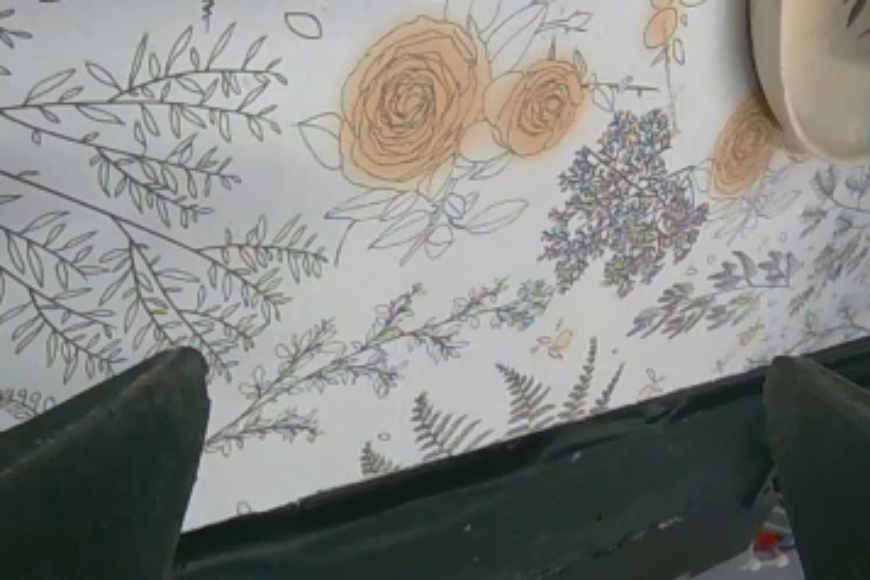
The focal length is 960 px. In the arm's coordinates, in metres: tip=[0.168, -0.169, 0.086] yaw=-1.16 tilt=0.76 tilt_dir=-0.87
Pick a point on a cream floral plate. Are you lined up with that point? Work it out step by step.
Cream floral plate: pixel (856, 64)
Where the gripper would land, going straight down: (246, 179)
Error right in the image ≈ 0.214 m
Error up in the image ≈ -0.041 m, after correcting for the viewing angle (in raw pixels, the point is above the landing spot)
Image right, in the arm's axes = (cos(yaw), sin(yaw)) = (cos(-1.16), sin(-1.16)) = (0.399, -0.917)
Image up, in the arm's axes = (-sin(yaw), cos(yaw)) = (0.917, 0.399)
Move = error right × image right + error up × image up = 0.214 × (0.399, -0.917) + (-0.041) × (0.917, 0.399) = (0.048, -0.213) m
New position = tip + move = (0.168, -0.169) + (0.048, -0.213) = (0.216, -0.382) m
Length of the move = √(0.048² + (-0.213)²) = 0.218 m
Lined up (within 0.02 m)? 0.218 ≥ 0.02, so no
